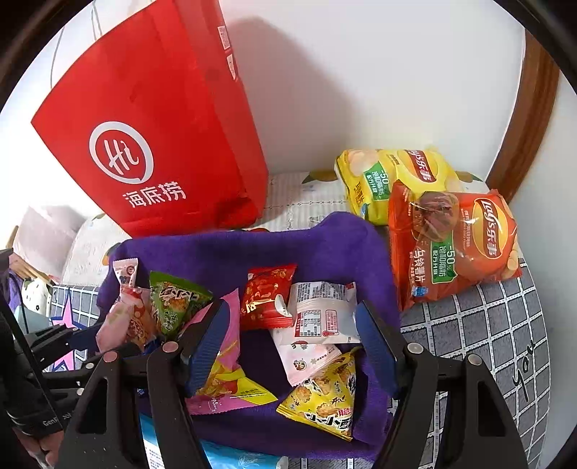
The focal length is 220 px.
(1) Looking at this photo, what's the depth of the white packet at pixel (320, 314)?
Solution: 18.0 cm
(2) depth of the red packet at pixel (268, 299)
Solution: 19.5 cm
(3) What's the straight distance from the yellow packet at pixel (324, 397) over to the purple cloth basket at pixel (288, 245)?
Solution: 14.7 cm
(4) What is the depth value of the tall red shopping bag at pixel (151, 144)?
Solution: 15.4 cm
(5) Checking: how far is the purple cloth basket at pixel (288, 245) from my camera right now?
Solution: 22.6 cm
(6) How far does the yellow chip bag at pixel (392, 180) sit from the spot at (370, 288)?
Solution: 12.4 cm
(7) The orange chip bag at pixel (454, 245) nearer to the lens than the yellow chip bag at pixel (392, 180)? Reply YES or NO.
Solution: YES
